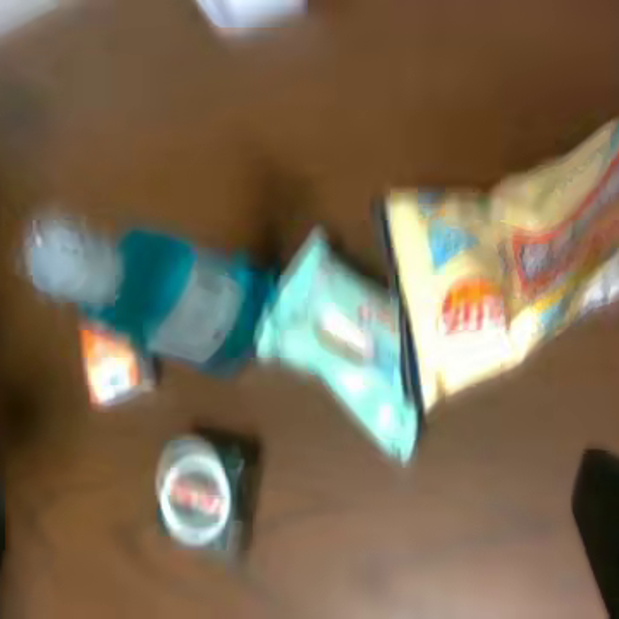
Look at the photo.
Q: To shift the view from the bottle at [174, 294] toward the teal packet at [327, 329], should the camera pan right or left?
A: right
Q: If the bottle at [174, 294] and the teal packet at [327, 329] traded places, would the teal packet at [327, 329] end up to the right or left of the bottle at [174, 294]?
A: left
